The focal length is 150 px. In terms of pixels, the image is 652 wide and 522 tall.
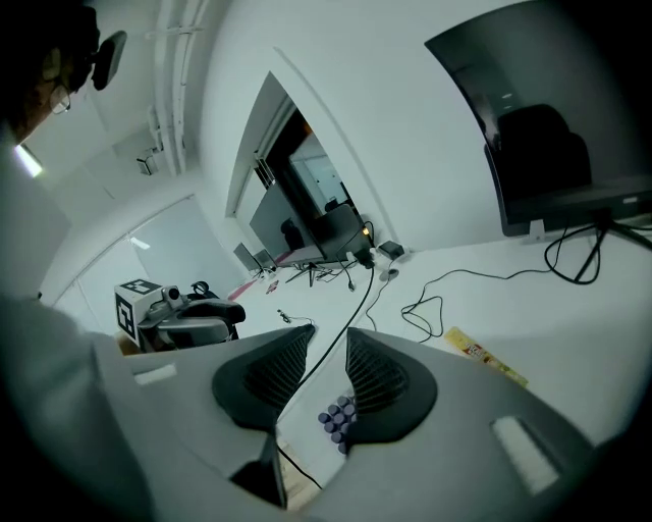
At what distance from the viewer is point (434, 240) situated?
0.49 meters

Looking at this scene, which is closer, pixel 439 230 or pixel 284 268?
pixel 439 230

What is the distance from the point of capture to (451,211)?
401 mm

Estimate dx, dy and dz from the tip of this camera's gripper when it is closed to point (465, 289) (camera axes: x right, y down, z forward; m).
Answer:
(0.308, 0.015, 0.155)

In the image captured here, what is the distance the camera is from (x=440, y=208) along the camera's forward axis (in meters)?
0.42

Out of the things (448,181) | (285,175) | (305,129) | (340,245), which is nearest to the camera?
(448,181)

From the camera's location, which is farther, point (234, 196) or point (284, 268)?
point (234, 196)

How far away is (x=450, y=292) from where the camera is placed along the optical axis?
0.922 ft

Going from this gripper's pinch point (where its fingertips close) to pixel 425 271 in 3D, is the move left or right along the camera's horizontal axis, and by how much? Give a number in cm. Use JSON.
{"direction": "right", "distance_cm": 28.6}

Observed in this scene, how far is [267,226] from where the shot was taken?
814 mm

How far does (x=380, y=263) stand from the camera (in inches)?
19.99

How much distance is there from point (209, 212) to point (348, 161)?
238.8 cm

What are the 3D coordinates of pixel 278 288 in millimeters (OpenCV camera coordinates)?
(-305, 200, 976)

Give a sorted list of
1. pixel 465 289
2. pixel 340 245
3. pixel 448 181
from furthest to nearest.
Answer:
pixel 340 245 → pixel 448 181 → pixel 465 289

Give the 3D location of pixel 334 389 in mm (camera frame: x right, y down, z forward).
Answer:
(18, 248, 236)

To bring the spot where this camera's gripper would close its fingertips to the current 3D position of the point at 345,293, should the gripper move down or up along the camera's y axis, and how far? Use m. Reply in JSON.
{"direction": "down", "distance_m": 0.070}

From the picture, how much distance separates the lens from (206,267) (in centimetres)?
194.2

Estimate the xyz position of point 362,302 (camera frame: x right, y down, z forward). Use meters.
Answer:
(0.097, 0.118, 0.391)

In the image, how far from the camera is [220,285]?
2042 millimetres

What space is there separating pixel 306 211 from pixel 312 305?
2.490ft

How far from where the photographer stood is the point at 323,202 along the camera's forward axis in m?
1.04

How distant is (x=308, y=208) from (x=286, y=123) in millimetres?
606

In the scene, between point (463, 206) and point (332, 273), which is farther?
point (332, 273)

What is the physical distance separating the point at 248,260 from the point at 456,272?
6.343ft

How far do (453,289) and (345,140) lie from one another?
0.58m

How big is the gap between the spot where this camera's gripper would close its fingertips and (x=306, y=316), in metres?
0.44

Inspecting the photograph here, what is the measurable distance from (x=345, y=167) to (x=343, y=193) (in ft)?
1.08
